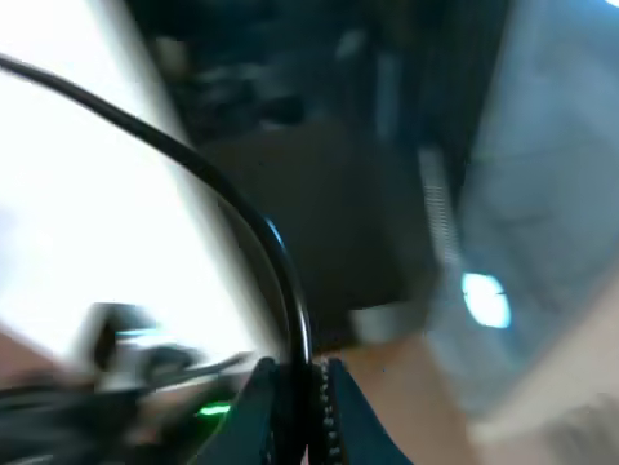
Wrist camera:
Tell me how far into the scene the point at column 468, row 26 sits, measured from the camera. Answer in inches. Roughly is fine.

Its depth is about 20in.

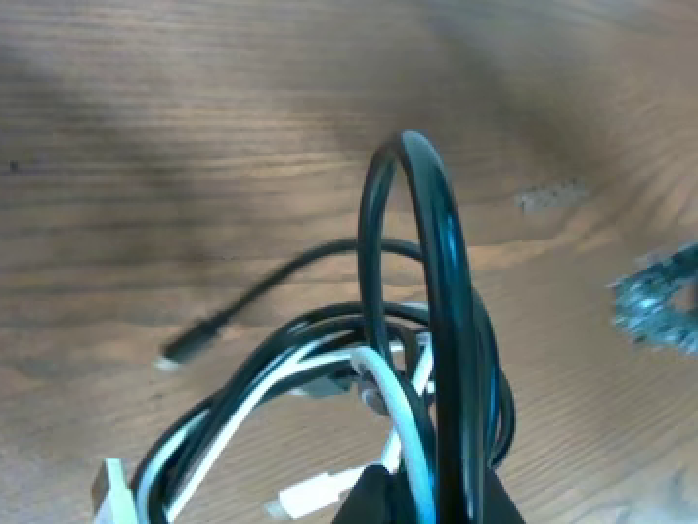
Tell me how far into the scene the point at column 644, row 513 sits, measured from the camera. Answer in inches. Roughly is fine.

Its depth is about 16in.

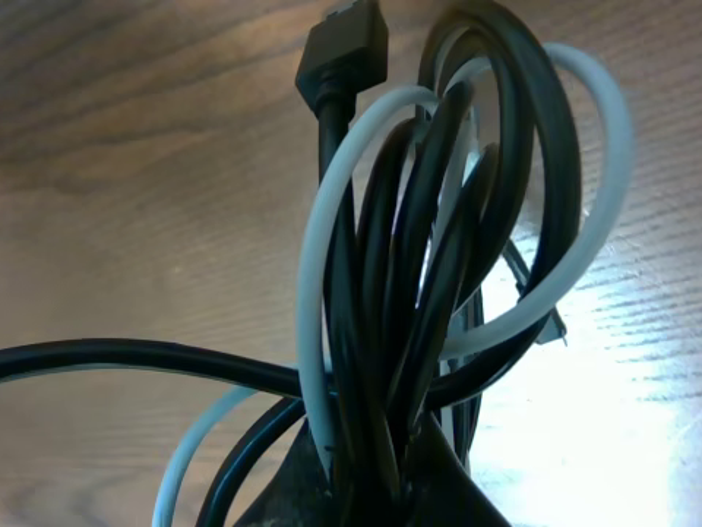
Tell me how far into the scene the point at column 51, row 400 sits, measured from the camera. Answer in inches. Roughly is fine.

Its depth is about 13in.

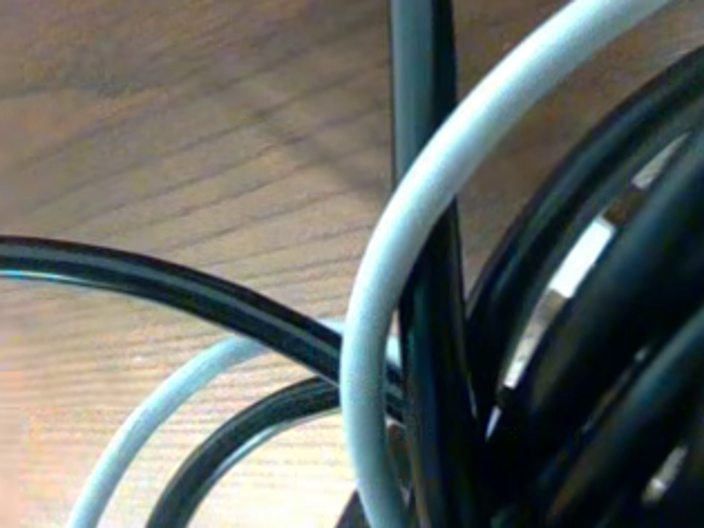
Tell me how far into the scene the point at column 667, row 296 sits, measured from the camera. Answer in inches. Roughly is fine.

Its depth is about 3in.

